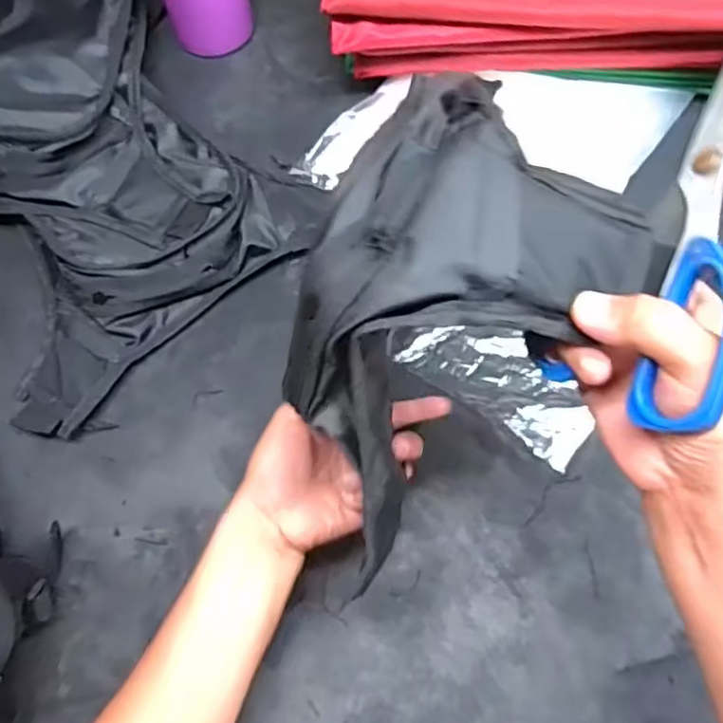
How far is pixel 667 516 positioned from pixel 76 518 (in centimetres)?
39.0

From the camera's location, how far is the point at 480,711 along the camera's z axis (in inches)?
16.30

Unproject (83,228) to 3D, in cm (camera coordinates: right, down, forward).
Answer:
(-22.9, -10.9, 53.7)

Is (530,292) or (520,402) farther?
(520,402)

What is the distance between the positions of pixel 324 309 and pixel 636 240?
136mm

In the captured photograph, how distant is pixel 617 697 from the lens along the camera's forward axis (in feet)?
1.362

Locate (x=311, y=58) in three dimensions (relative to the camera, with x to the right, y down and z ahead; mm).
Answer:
(-48, -294, 635)

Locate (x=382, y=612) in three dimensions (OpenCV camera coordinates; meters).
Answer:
(0.014, 0.168, 0.438)

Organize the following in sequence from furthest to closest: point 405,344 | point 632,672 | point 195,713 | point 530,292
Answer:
point 405,344 → point 632,672 → point 195,713 → point 530,292

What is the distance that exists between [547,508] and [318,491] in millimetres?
170

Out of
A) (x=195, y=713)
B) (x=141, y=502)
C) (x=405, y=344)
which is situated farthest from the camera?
(x=405, y=344)

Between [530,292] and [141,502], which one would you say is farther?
[141,502]

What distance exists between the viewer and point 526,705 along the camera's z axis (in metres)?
0.414

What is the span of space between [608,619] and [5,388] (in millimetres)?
474

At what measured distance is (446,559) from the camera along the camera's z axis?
449mm

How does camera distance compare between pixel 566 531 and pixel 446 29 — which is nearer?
pixel 566 531

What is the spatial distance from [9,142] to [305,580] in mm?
430

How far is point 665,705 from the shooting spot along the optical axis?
1.357 feet

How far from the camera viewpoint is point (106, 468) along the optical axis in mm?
490

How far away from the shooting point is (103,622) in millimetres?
442

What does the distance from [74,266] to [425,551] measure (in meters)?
0.346

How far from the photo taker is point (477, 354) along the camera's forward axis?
0.506m

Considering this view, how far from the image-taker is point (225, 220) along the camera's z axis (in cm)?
53.7
